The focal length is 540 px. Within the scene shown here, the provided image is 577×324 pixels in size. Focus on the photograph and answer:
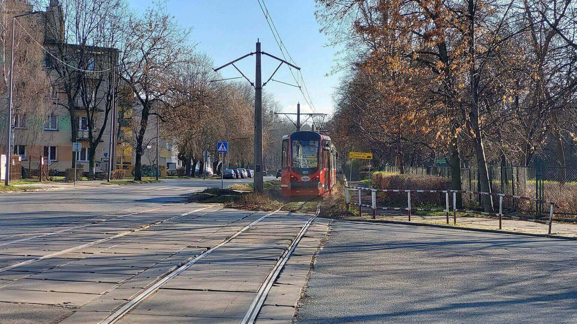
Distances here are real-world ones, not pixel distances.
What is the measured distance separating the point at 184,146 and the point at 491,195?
1875 inches

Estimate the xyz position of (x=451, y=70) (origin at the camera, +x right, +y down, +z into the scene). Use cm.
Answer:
(571, -321, 1886)

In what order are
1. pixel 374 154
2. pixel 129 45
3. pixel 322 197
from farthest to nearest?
pixel 374 154 → pixel 129 45 → pixel 322 197

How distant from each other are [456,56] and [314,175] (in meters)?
10.3

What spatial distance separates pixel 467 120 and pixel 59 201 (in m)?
16.6

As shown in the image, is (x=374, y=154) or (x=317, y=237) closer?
(x=317, y=237)

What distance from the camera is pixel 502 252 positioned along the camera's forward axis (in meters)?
10.8

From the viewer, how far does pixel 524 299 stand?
680 centimetres

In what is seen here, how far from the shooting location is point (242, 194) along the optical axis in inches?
990

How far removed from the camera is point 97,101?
5916 centimetres

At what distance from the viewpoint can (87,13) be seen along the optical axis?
45125 millimetres

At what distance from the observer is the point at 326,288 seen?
289 inches

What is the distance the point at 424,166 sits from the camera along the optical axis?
42.8 m

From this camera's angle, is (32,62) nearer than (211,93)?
Yes

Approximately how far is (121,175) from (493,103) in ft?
127

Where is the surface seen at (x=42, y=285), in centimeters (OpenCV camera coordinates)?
(-320, 161, 699)

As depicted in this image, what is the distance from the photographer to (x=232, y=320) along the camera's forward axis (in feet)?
18.6

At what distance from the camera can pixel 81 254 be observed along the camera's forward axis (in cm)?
943

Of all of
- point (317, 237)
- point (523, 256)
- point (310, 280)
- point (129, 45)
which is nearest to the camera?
point (310, 280)

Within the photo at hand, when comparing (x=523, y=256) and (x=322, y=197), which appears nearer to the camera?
(x=523, y=256)

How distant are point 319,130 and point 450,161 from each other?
33292mm

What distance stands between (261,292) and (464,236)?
8317mm

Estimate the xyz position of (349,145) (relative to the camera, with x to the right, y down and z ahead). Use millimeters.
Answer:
(6455, -1752, 56469)
